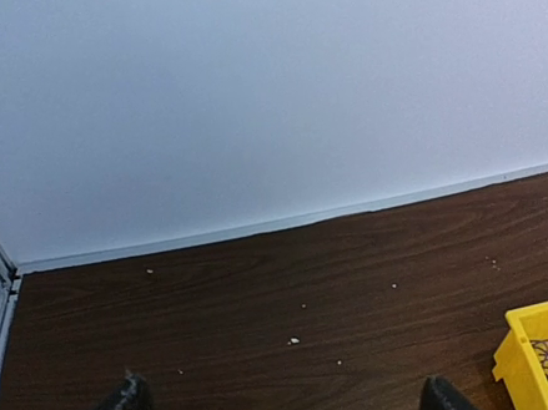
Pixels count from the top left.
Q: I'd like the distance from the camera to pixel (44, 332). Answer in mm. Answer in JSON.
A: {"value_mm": 461}
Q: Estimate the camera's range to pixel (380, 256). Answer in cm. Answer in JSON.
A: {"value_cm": 52.3}
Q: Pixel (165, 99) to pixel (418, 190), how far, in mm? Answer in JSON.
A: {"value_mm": 396}
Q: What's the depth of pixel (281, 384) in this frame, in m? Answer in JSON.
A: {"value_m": 0.402}
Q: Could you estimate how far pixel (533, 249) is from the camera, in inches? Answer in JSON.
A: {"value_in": 19.7}
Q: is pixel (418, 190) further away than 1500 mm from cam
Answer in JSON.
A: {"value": false}
